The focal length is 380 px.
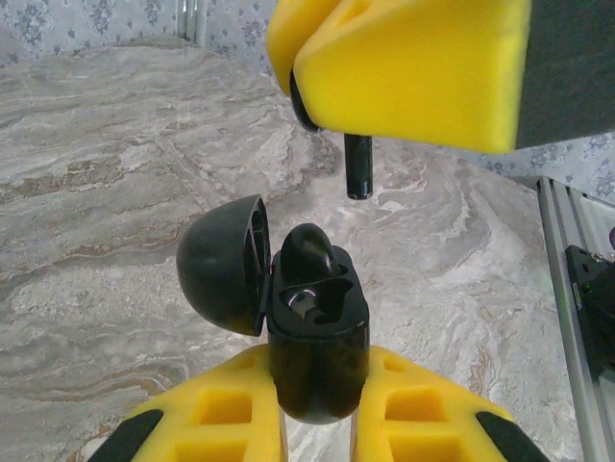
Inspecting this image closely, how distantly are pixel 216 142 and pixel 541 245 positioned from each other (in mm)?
432

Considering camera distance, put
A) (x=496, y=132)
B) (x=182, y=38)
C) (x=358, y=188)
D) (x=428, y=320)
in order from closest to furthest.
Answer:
1. (x=496, y=132)
2. (x=358, y=188)
3. (x=428, y=320)
4. (x=182, y=38)

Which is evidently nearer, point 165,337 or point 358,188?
point 358,188

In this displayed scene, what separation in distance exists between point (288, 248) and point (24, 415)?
8.47 inches

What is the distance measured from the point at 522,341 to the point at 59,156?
47.8 centimetres

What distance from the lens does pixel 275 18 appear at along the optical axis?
78 millimetres

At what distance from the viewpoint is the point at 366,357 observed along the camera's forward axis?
0.236 feet

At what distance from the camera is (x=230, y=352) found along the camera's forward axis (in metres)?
0.26

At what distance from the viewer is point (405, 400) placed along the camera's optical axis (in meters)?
0.07

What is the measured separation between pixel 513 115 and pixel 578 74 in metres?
0.01

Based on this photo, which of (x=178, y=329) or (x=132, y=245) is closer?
(x=178, y=329)

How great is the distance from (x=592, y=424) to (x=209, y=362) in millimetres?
306

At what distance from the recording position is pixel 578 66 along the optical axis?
0.196ft

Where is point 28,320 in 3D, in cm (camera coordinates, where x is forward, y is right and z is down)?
(24.3, -18.5, 5.8)

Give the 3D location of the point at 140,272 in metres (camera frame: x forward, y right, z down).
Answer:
(0.293, -0.134, 0.032)

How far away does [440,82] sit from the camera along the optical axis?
0.197 ft

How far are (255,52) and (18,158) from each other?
514 mm

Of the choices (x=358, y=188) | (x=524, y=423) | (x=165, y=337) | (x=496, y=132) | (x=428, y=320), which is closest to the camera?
(x=496, y=132)

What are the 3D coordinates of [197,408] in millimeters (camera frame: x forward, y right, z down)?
(64, -19, 30)

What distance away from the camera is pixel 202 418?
0.07m

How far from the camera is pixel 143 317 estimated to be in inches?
10.48

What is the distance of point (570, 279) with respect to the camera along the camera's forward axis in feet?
1.45

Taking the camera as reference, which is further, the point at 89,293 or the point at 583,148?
the point at 583,148
